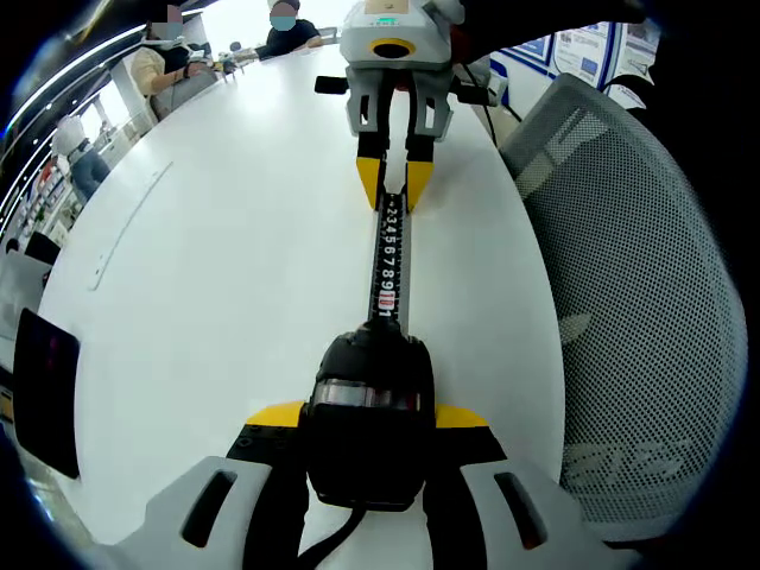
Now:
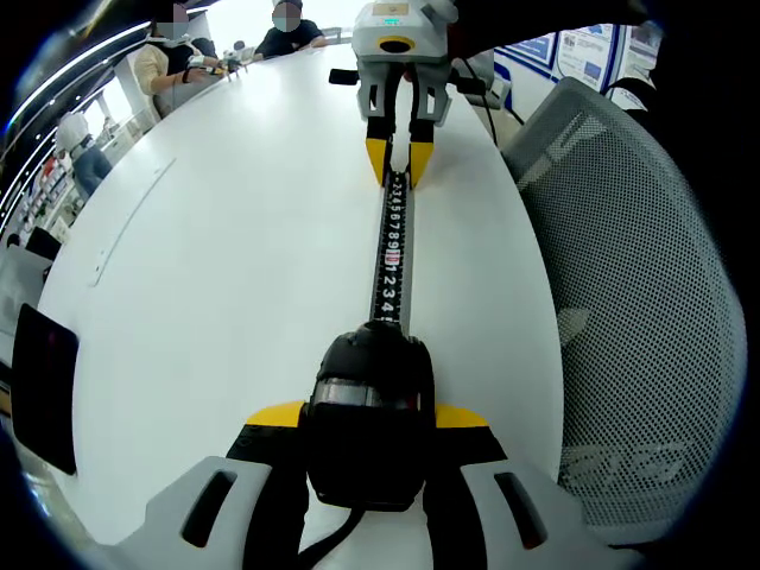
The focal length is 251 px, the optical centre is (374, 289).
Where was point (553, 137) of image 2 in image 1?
[551, 133]
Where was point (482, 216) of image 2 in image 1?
[481, 216]
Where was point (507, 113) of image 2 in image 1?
[504, 110]
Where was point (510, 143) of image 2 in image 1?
[507, 141]
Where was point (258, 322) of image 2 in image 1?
[257, 325]
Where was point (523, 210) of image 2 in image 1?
[524, 213]
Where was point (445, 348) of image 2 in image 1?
[445, 349]
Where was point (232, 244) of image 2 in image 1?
[230, 247]
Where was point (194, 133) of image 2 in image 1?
[191, 136]
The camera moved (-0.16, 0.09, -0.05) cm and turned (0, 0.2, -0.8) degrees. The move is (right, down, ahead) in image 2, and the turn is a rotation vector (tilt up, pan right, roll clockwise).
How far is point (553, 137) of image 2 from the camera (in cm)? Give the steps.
In image 1: (551, 133)
Lens distortion: too large to triangulate
Estimated depth ~ 19.5 cm
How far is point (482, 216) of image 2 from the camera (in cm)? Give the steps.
In image 1: (481, 216)
Lens distortion: too large to triangulate
Estimated depth ~ 22.0 cm
